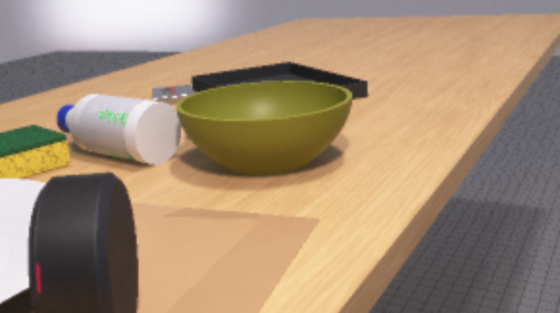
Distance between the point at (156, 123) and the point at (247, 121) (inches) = 4.7
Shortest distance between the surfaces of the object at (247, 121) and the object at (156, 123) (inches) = 0.4
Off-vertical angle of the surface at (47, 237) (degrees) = 41
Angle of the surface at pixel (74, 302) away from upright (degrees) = 1
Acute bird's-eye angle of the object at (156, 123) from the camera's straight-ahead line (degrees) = 53
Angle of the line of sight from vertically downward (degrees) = 73
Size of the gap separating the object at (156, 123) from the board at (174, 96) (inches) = 6.3
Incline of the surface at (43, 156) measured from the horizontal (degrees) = 89
